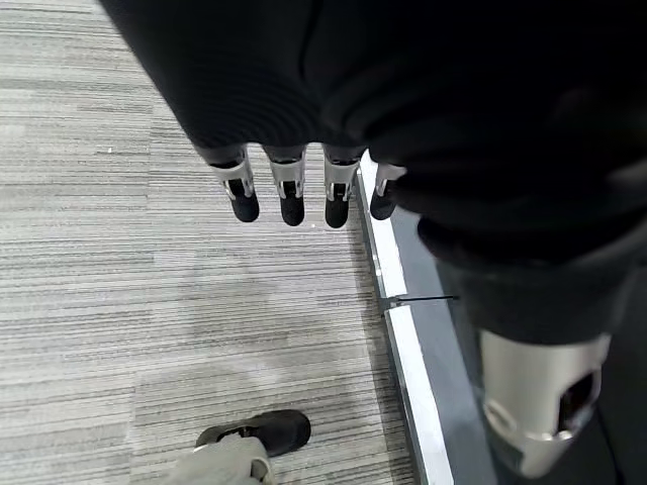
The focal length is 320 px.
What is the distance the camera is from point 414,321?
506 millimetres

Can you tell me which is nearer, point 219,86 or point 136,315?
point 219,86

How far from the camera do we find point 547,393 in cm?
6.2

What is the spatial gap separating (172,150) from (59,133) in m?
0.225

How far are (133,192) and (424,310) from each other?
24.30 inches

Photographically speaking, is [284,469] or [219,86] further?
[284,469]

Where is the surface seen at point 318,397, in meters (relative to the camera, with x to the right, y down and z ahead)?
(-0.020, 0.250, 0.578)

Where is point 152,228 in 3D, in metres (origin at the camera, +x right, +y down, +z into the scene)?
(-0.356, -0.066, 0.629)

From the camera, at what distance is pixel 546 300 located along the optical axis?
1.96 inches

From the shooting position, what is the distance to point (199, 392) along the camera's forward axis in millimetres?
542

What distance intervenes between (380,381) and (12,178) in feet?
2.687

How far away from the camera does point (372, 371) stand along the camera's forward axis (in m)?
0.614

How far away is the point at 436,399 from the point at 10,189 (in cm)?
85.5

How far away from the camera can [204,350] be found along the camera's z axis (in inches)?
22.34

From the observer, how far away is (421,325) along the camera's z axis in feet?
1.662

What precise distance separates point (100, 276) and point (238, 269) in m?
0.242

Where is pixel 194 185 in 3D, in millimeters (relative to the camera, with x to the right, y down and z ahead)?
(-295, -167, 683)

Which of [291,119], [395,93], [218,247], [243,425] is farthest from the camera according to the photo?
[218,247]

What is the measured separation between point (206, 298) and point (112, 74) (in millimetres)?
614

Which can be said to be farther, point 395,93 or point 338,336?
point 338,336

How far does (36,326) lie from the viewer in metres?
0.525

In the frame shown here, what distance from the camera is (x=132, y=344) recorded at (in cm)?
54.7

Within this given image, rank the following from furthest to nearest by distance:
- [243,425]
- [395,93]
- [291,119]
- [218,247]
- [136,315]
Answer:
[218,247], [136,315], [243,425], [291,119], [395,93]
